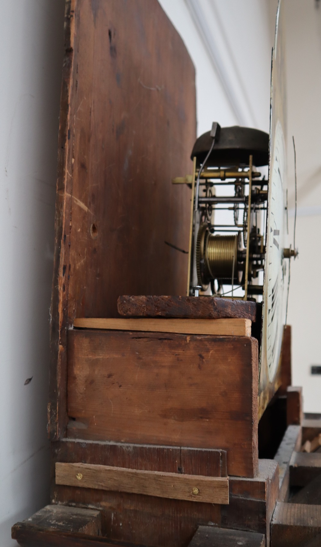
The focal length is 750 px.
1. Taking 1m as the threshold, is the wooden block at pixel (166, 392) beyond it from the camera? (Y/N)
N
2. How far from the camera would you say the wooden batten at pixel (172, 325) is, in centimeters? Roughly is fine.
approx. 74cm
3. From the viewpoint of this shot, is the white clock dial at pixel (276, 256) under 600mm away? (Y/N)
N
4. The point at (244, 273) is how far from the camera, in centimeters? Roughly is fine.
approx. 97cm
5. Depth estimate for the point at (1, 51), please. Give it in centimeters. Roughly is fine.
approx. 77cm
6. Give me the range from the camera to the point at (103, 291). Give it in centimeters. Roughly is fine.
approx. 85cm
